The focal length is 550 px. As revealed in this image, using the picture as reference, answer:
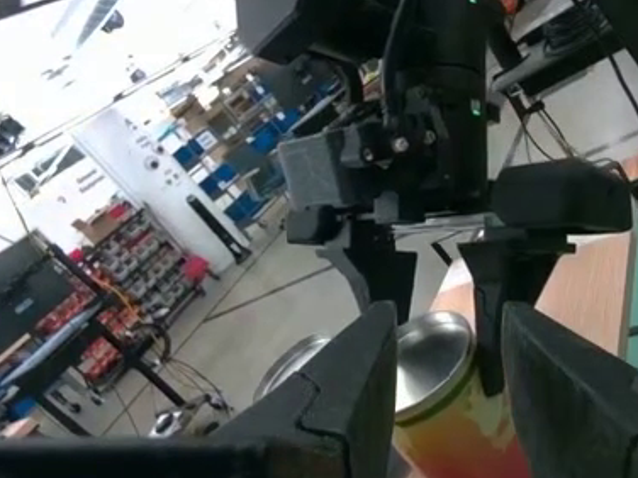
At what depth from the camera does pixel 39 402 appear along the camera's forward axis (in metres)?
3.242

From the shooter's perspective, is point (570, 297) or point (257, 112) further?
point (257, 112)

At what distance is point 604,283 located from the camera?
368 mm

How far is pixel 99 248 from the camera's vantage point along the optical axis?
5209 mm

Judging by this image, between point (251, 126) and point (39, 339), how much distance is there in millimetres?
3411

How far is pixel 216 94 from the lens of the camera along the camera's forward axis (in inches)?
232.14

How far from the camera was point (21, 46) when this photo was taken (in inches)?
191.39

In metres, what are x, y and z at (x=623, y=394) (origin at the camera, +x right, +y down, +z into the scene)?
(0.037, 0.019, 0.063)

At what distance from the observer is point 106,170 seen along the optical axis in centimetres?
538.9

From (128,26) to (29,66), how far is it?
96.5cm

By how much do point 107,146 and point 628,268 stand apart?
5.581 m

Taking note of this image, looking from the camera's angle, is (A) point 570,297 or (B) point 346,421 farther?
(A) point 570,297

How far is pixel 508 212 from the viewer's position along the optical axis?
21.9cm

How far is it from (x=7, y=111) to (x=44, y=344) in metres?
2.544

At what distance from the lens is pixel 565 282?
40.1cm

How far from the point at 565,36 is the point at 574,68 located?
0.066 metres

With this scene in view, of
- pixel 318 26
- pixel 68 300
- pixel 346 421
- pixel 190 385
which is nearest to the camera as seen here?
pixel 346 421

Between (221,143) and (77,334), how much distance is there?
3.135 metres

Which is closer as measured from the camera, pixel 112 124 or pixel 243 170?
pixel 112 124

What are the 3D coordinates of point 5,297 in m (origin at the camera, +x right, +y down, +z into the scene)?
(-1.616, 0.304, 3.135)

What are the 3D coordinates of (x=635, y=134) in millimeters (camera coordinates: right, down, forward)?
(1498, -496, 2408)

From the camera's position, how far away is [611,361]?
0.239 feet

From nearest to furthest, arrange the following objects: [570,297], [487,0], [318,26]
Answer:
[318,26] → [487,0] → [570,297]
